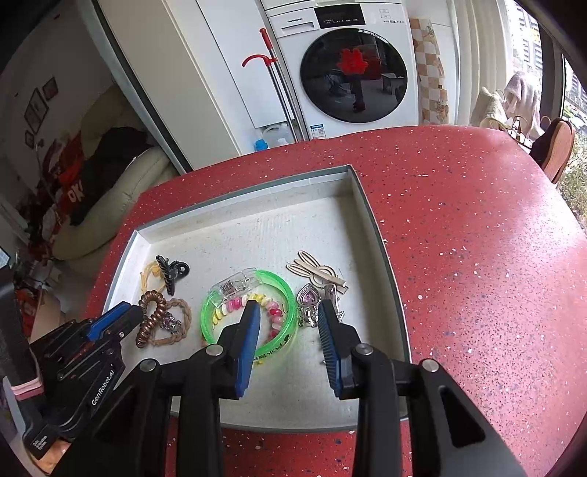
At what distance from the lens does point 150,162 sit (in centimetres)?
81.6

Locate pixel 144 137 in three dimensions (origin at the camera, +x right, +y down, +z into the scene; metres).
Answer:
(-0.822, -0.580, 0.969)

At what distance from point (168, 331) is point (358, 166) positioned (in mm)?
278

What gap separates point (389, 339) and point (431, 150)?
0.252 metres

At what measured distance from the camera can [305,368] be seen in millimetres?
136

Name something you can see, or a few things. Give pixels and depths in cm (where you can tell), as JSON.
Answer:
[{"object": "green bangle", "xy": [285, 291]}, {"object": "pink-yellow bead bracelet", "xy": [235, 305]}, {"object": "silver heart pendant", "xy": [310, 299], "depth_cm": 16.4}]

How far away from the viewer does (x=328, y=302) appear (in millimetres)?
116

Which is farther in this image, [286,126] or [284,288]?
[286,126]

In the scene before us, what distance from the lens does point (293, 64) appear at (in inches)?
30.58

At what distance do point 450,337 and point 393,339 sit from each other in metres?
0.049

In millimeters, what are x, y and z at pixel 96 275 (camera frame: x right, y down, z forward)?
(-1194, 207, 971)

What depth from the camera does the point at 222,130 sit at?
0.800 meters

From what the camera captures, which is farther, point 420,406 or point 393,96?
point 393,96

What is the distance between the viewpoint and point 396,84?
79.2 centimetres

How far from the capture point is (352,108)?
93.5cm

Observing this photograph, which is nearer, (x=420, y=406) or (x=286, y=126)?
(x=420, y=406)

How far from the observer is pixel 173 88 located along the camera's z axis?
0.629 meters

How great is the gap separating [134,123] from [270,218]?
1308 mm
